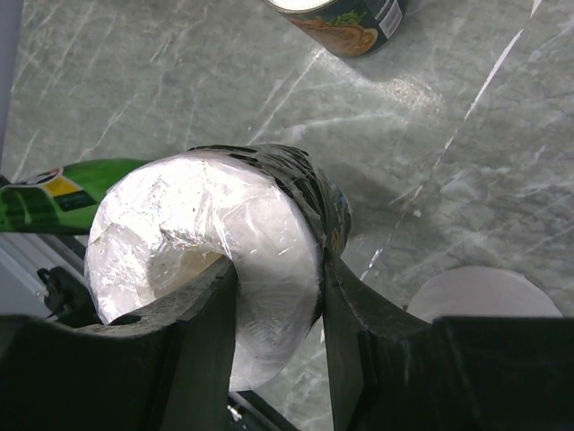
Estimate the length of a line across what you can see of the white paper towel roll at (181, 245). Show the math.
Actual span ≈ 9.5 cm
Edge pixels: (102, 203), (311, 316)
Span in pixels = sqrt((311 - 102)^2 + (316 - 203)^2) = 238 px
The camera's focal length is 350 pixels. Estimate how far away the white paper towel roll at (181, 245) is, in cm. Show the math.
Distance = focal length * actual span / span in pixels = 350 * 9.5 / 238 = 14.0 cm
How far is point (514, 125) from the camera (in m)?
0.24
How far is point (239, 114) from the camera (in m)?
0.33
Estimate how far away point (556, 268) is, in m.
0.24
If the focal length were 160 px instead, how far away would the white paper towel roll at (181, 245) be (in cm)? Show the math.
Distance = focal length * actual span / span in pixels = 160 * 9.5 / 238 = 6.4 cm
